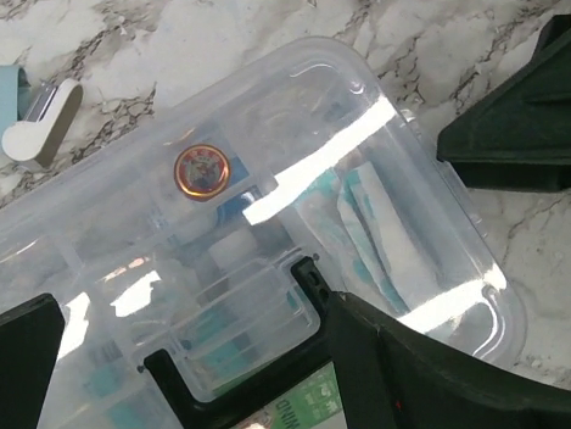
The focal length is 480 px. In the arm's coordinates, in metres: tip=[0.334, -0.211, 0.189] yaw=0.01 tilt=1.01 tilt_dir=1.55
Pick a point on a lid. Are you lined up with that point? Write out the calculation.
Lid: pixel (164, 243)
Going straight down, the gripper lands at: (191, 304)
Gap right in the picture ≈ -0.011 m
Gap up in the picture ≈ 0.025 m
Picture right, in the arm's axes = (cos(yaw), sin(yaw)) = (cos(0.01), sin(0.01)) = (1.000, 0.010)
Picture up, in the arm's axes = (-sin(yaw), cos(yaw)) = (-0.010, 1.000)
Move = gap right × picture right + gap up × picture up = -0.011 × (1.000, 0.010) + 0.025 × (-0.010, 1.000) = (-0.011, 0.025) m
New position = tip + move = (0.334, -0.211) + (-0.011, 0.025) = (0.323, -0.186) m
Length of the move = √((-0.011)² + 0.025²) = 0.027 m
Lined up (within 0.02 m)? 0.027 ≥ 0.02, so no
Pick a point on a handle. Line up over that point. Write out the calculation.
Handle: pixel (205, 419)
Going straight down, the gripper lands at: (191, 304)
Gap right in the picture ≈ 0.006 m
Gap up in the picture ≈ -0.044 m
Picture right, in the arm's axes = (cos(yaw), sin(yaw)) = (cos(0.01), sin(0.01)) = (1.000, 0.010)
Picture up, in the arm's axes = (-sin(yaw), cos(yaw)) = (-0.010, 1.000)
Move = gap right × picture right + gap up × picture up = 0.006 × (1.000, 0.010) + (-0.044) × (-0.010, 1.000) = (0.006, -0.044) m
New position = tip + move = (0.334, -0.211) + (0.006, -0.044) = (0.340, -0.255) m
Length of the move = √(0.006² + (-0.044)²) = 0.044 m
Lined up before the move (within 0.02 m)? 0.044 ≥ 0.02, so no
